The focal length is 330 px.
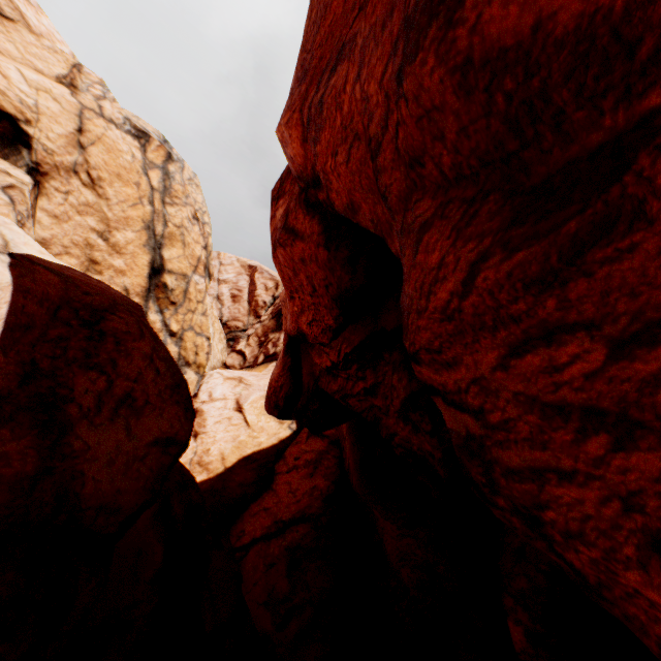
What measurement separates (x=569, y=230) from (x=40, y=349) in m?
4.98

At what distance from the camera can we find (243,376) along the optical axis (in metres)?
22.8

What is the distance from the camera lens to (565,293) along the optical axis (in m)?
1.90

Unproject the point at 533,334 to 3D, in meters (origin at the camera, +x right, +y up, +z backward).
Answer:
(1.29, -0.02, -2.09)

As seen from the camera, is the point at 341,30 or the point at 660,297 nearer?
the point at 660,297

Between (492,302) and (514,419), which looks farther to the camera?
(514,419)

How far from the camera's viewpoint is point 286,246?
19.7 feet

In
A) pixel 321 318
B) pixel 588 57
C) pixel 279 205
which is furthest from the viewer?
pixel 321 318

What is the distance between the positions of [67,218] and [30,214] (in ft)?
10.1

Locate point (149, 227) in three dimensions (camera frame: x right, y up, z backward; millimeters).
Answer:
(-10172, 5767, -18547)

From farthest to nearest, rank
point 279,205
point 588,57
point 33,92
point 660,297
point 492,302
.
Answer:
point 33,92 → point 279,205 → point 492,302 → point 660,297 → point 588,57

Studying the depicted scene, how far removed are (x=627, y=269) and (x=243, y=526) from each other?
1858 cm

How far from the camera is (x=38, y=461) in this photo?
11.8 ft

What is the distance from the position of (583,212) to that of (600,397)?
3.41 ft

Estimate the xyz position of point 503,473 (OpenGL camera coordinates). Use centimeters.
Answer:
(131, -108, -250)

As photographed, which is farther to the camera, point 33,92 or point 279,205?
point 33,92

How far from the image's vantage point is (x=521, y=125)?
74.3 inches

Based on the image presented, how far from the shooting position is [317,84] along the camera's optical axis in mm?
3809

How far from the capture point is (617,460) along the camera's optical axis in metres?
1.82

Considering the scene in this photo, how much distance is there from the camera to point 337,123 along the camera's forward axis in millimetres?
3439

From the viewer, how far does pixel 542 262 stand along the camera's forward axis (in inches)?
75.5

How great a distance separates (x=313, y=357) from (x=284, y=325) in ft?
6.13

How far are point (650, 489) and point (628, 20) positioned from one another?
7.10 ft
